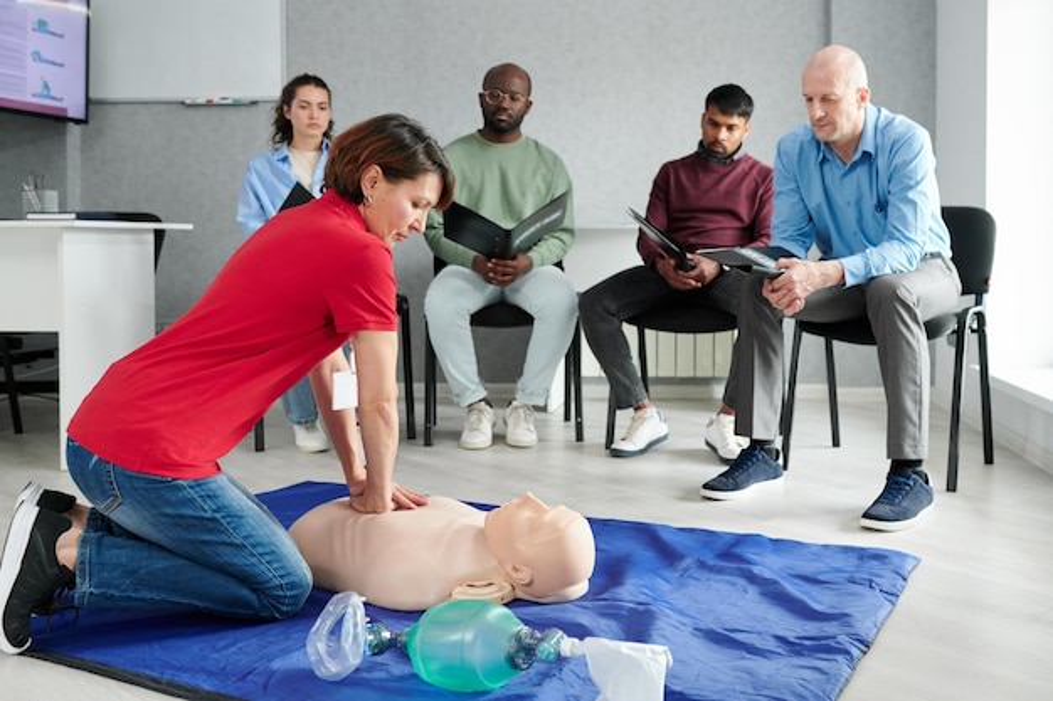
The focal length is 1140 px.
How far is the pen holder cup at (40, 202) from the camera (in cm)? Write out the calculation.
Endpoints: (22, 202), (59, 200)
Actual span ≈ 13.3 cm
Apparent span = √((59 − 22)² + (202 − 200)²) = 37 px
Depth = focal length × actual span ÷ apparent span = 1140 × 13.3 ÷ 37 = 409.8 cm
